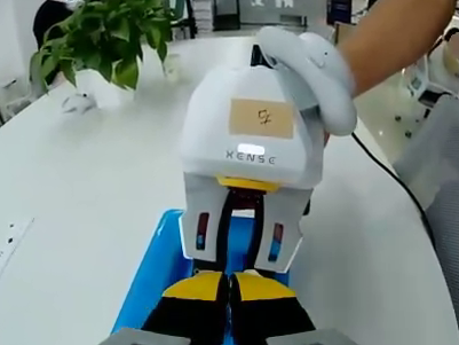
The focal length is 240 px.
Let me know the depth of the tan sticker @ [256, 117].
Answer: Depth: 9.6 cm.
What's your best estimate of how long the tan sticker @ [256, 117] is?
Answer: About 2.6 cm.
